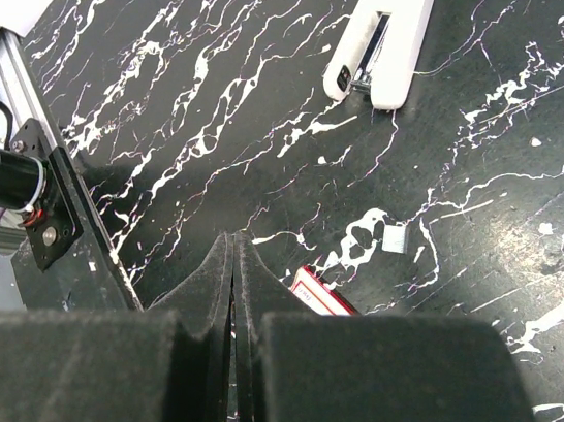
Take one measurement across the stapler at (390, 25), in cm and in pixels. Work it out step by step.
True size ≈ 4.9 cm
Edge pixels: (351, 15), (424, 35)
Size in pixels = √((424 − 351)² + (35 − 15)²) = 76 px
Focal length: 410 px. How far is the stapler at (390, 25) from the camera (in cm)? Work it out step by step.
Depth = focal length × true size ÷ size in pixels = 410 × 4.9 ÷ 76 = 26.4 cm
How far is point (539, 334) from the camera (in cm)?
20.4
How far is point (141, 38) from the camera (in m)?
0.437
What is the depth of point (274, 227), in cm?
29.9
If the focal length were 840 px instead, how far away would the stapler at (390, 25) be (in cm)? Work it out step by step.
Depth = focal length × true size ÷ size in pixels = 840 × 4.9 ÷ 76 = 54.2 cm
